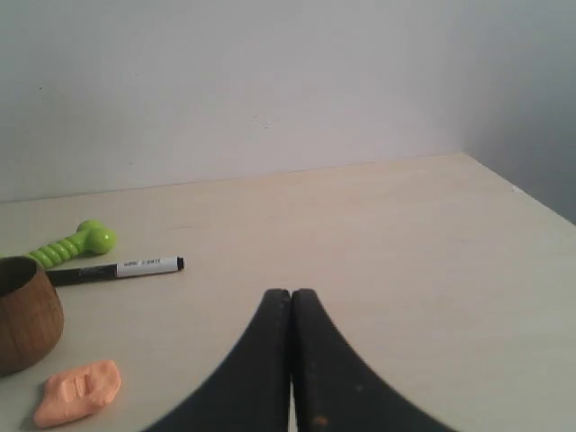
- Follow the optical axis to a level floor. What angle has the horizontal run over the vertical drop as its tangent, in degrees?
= 61
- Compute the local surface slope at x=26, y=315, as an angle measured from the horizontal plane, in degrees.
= 85
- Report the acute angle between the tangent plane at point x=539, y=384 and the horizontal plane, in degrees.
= 0
